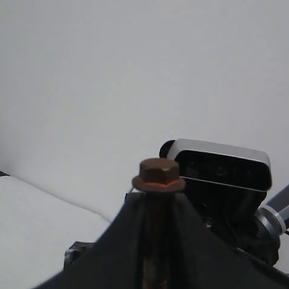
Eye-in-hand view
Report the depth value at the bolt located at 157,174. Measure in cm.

Roughly 11cm from the viewpoint.

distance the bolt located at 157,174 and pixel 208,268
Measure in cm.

Around 4cm, point to point.

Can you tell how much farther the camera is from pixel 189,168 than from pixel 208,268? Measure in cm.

Approximately 15cm.

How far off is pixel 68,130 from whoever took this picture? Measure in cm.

Pixel 68,130 sits about 72cm away.

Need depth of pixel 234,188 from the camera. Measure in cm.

22cm or so.

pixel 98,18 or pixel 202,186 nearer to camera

Pixel 202,186 is closer.

